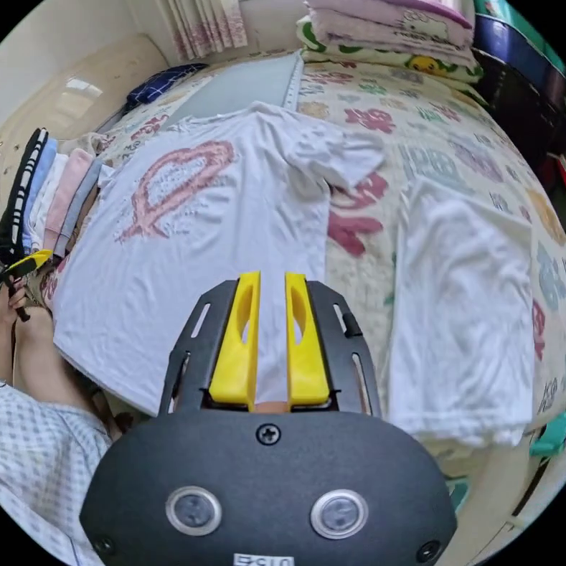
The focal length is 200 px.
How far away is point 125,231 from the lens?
391 mm

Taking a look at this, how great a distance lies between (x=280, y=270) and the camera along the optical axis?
1.074 ft

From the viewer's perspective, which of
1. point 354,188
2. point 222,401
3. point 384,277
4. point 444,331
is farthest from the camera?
point 354,188

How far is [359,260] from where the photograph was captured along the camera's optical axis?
0.325 m

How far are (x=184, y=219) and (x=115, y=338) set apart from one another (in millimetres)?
279

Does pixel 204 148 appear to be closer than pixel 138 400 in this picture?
No

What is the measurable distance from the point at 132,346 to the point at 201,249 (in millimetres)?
224

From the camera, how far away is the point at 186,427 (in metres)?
0.043

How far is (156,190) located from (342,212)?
0.450 m

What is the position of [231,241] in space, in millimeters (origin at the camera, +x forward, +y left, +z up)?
(343, 90, 73)

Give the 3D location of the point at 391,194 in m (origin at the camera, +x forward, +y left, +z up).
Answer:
(0.359, -0.222, 0.178)

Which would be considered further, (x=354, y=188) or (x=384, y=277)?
(x=354, y=188)

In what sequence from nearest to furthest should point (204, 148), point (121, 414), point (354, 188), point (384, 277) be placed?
point (384, 277) < point (354, 188) < point (204, 148) < point (121, 414)

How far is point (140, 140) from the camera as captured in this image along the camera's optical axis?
630 mm

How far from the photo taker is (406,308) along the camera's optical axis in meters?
0.266

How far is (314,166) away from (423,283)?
288 millimetres

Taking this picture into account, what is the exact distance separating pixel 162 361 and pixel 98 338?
19.0cm

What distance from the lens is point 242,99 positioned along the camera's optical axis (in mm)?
580

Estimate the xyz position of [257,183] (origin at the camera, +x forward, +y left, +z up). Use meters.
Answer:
(0.382, 0.050, 0.203)

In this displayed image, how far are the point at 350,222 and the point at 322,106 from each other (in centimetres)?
49.2

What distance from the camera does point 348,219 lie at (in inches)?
13.79

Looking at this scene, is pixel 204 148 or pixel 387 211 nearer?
pixel 387 211

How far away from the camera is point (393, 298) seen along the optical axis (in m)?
0.297
